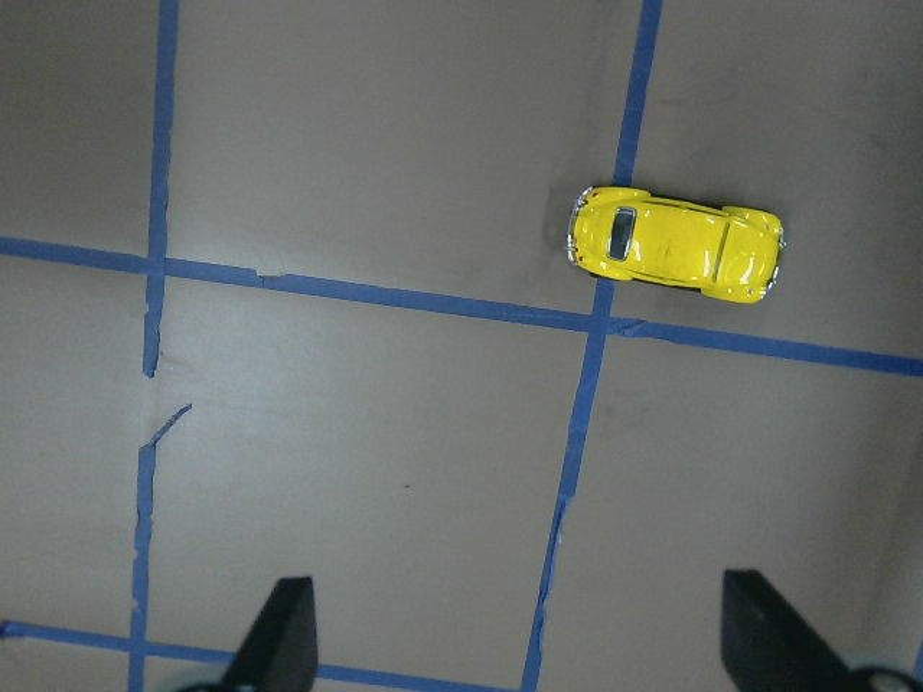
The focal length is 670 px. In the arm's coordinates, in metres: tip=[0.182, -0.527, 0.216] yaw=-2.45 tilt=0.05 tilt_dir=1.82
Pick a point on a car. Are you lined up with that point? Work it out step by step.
Car: pixel (629, 234)
Where the gripper would land: (495, 394)
Error right in the picture ≈ 0.067 m
Error up in the picture ≈ 0.089 m
Picture right, in the arm's axes = (cos(yaw), sin(yaw)) = (cos(-2.45), sin(-2.45)) = (-0.770, -0.638)
Picture up, in the arm's axes = (-sin(yaw), cos(yaw)) = (0.638, -0.770)
Move = error right · picture right + error up · picture up = 0.067 · (-0.770, -0.638) + 0.089 · (0.638, -0.770) = (0.005, -0.111) m
Target = tip + move = (0.182, -0.527) + (0.005, -0.111) = (0.187, -0.638) m
Length of the move = √(0.005² + (-0.111)²) = 0.111 m
Lined up (within 0.02 m)? 0.111 ≥ 0.02, so no
